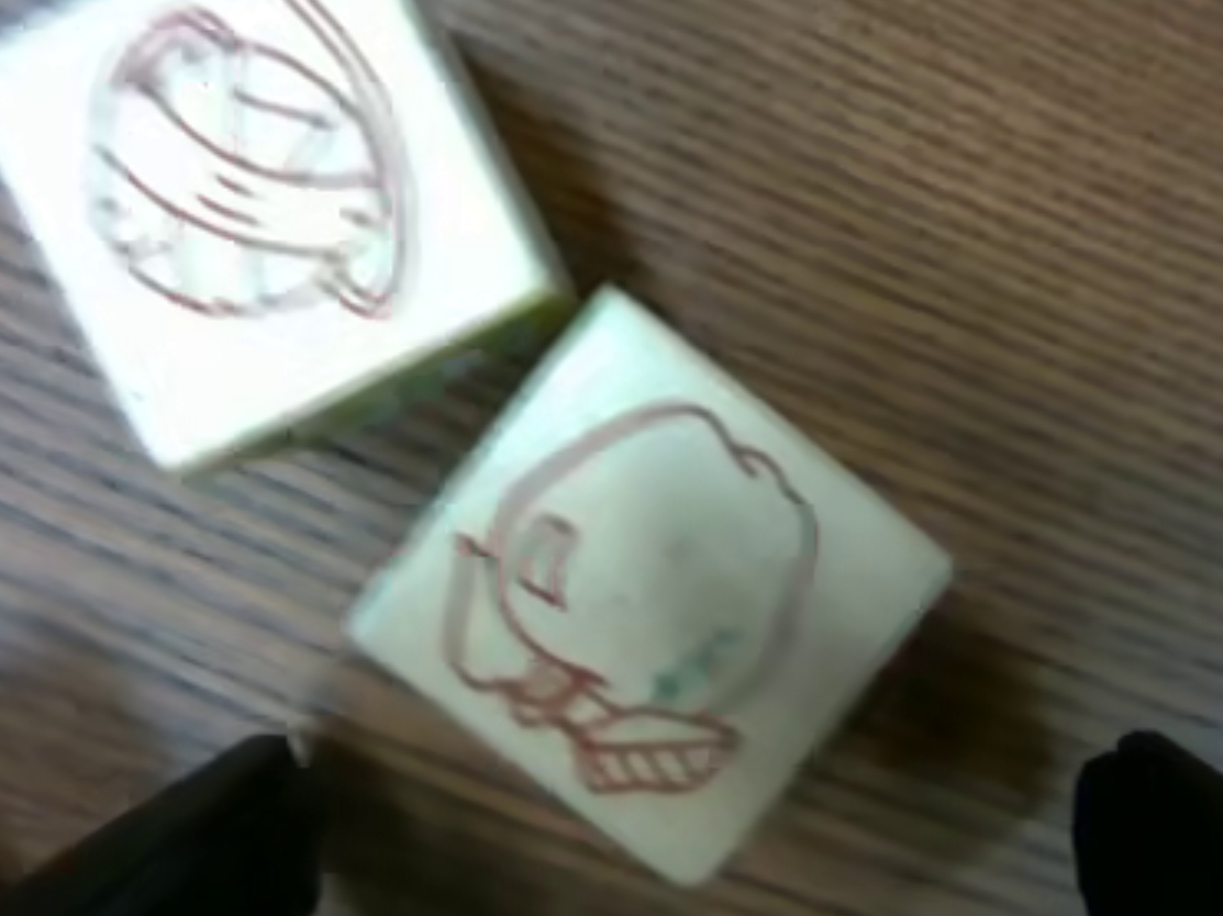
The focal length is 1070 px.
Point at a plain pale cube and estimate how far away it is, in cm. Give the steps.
Position in the image: (647, 604)
Edges: (473, 455), (825, 733)
Apparent span = √((825 - 473)² + (733 - 455)²) = 449 px
Real span ≈ 3.0 cm
Depth = focal length × real span / apparent span = 1070 × 3.0 / 449 = 7.1 cm
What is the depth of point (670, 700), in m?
0.072
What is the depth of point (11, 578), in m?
0.099
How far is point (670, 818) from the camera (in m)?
0.074
